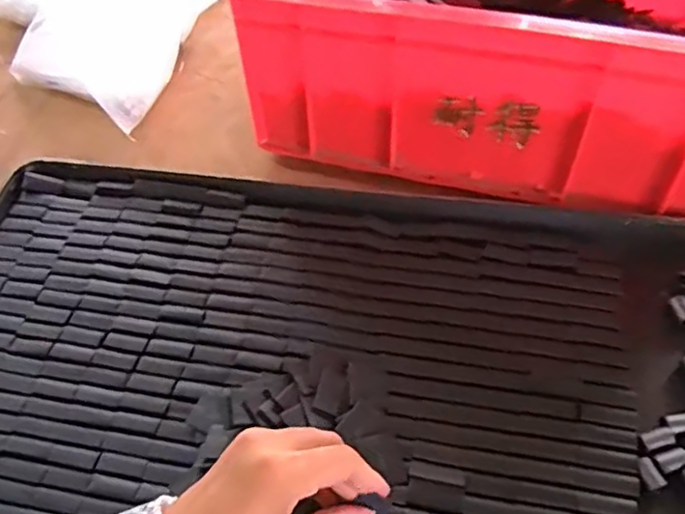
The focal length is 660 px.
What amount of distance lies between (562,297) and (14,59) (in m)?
0.59

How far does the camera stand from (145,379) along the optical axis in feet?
1.46

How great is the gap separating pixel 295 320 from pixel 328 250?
72 millimetres

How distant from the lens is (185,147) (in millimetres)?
621

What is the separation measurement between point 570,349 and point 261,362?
20.9cm

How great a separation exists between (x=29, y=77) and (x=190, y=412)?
0.45m

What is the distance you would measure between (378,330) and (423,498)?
0.418 ft

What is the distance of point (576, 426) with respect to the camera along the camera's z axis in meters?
0.41

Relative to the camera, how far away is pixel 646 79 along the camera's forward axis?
45.5cm

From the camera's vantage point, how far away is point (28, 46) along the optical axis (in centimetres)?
70.4

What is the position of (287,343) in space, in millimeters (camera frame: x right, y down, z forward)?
(-39, 63, 459)

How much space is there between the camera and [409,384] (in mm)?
431

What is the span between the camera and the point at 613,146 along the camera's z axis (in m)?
0.50

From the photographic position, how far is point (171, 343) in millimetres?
463

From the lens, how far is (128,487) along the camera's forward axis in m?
0.39

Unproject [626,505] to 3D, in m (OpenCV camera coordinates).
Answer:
(0.165, 0.146, 0.374)

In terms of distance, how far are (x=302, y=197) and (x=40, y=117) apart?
11.56 inches

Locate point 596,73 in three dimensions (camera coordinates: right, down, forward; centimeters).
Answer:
(16.2, -11.3, 46.1)
